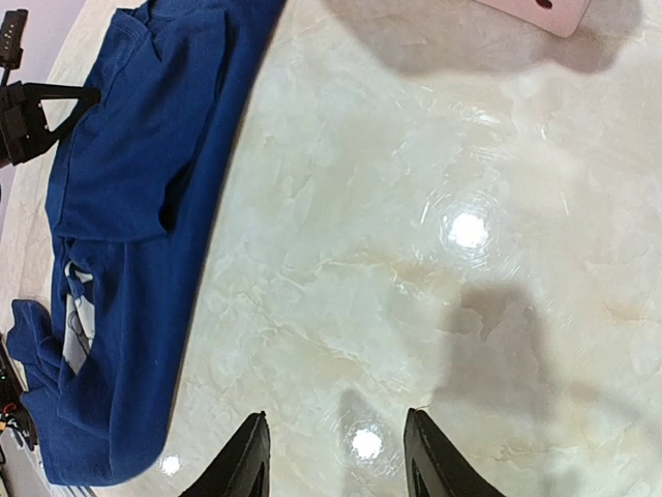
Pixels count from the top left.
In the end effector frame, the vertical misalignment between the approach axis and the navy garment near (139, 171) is four centimetres up.
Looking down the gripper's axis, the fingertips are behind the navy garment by fifteen centimetres.
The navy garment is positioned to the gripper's left.
